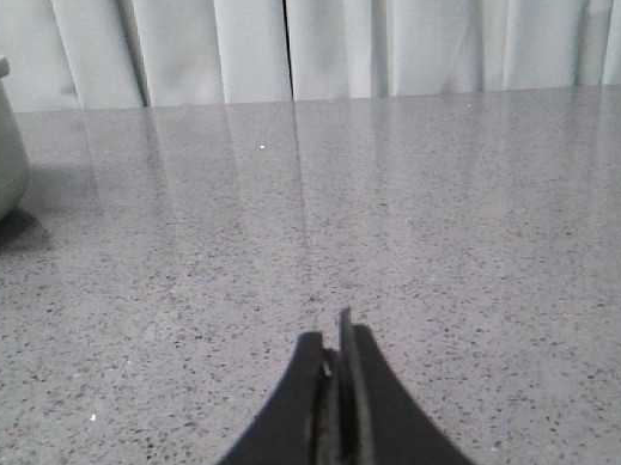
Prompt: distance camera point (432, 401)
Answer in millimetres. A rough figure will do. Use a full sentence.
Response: The depth at point (432, 401) is 242 mm.

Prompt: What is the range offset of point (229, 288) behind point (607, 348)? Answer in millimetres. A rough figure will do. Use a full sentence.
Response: The front-to-back separation from point (607, 348) back to point (229, 288) is 73 mm.

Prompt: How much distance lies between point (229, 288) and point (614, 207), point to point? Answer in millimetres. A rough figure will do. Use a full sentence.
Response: Between point (229, 288) and point (614, 207), the distance is 263 mm.

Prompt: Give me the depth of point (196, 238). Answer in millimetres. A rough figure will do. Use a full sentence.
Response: From the look of it, point (196, 238) is 400 mm from the camera.

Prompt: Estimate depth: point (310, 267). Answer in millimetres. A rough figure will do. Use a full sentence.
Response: The z-distance from the camera to point (310, 267) is 351 mm.

